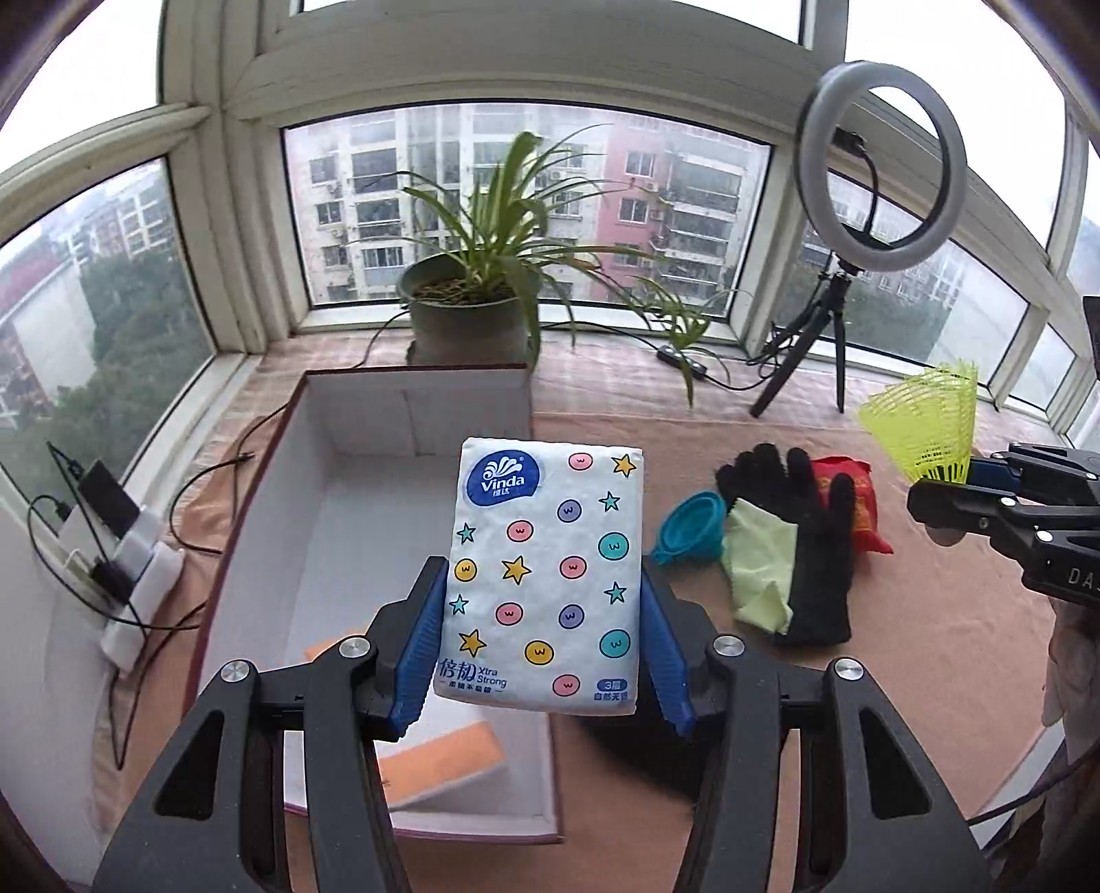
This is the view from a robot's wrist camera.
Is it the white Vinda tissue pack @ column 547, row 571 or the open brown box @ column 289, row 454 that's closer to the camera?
It looks like the white Vinda tissue pack is nearer.
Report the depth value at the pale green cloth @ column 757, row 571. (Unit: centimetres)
That's 30.3 cm.
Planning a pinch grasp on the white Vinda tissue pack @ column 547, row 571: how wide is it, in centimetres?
Close to 5.0 cm.
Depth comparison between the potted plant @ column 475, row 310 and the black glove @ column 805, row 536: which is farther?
The potted plant, I'd say.
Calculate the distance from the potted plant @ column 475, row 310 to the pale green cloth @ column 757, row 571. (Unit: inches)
approx 13.2 in
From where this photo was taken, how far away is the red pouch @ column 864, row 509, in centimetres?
31.9 cm.
